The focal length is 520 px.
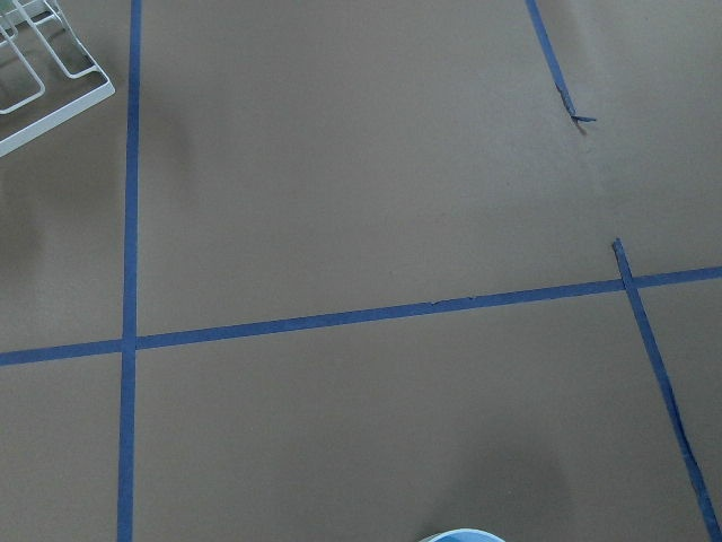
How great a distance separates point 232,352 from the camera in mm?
401

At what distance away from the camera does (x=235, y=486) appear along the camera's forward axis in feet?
1.20

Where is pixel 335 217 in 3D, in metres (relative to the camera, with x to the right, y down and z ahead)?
(-0.022, -0.049, 0.452)

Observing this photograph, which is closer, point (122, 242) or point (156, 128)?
point (122, 242)

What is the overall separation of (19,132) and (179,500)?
13.39 inches

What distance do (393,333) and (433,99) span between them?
241 mm

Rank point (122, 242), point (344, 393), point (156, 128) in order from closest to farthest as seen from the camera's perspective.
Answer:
point (344, 393)
point (122, 242)
point (156, 128)

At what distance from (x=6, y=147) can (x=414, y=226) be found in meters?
0.36

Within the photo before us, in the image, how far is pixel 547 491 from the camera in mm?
375

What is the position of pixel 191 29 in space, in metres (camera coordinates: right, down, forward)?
(-0.171, -0.244, 0.524)

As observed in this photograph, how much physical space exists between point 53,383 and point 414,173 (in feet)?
1.10

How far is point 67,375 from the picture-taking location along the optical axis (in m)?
0.39

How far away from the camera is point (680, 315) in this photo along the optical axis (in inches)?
17.18

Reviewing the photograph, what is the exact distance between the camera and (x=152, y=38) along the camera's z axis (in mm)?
517

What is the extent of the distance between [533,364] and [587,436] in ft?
0.21

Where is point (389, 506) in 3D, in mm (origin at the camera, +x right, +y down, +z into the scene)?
(20, 162, 365)

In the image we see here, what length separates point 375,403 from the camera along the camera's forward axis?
0.39 m

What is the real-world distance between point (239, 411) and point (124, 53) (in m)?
0.36

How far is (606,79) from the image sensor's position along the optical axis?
535 mm

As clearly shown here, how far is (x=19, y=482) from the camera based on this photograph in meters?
0.36

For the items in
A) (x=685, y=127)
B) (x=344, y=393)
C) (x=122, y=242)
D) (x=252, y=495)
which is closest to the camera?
(x=252, y=495)

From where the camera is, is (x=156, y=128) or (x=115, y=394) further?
(x=156, y=128)

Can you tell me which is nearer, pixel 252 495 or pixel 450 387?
pixel 252 495
